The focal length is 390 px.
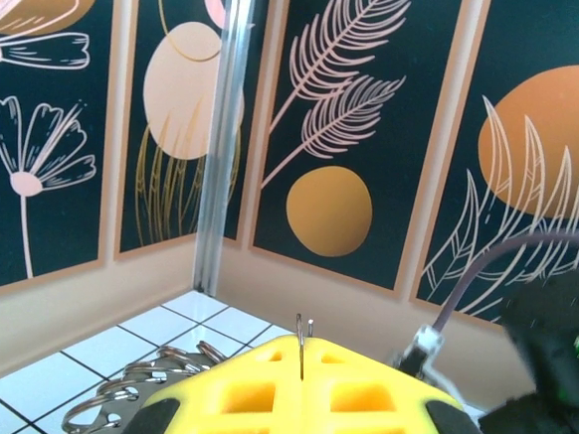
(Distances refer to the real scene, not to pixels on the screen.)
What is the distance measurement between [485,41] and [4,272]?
77.4 centimetres

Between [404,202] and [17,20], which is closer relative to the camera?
[17,20]

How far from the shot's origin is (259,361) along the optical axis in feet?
0.26

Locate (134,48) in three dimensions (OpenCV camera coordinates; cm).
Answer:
(-23.9, -26.1, 60.4)

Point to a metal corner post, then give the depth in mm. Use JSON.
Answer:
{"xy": [221, 133], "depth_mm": 820}

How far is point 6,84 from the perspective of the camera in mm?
460

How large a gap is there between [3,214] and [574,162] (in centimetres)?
80.1

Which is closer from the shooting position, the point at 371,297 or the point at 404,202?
the point at 404,202

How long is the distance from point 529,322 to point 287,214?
0.59 metres

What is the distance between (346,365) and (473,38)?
2.260ft

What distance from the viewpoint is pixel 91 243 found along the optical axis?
0.62 meters

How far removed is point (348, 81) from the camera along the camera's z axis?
71.7cm

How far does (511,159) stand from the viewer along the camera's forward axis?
62.1 cm

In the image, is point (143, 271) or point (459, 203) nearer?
point (459, 203)

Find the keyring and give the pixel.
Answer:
(301,344)

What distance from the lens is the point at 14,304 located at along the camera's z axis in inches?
21.05

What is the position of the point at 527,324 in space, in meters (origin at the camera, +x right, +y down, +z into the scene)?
(0.150, 0.068, 0.245)

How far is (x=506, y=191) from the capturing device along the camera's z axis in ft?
2.07

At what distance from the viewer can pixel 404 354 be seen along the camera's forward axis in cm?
30.9
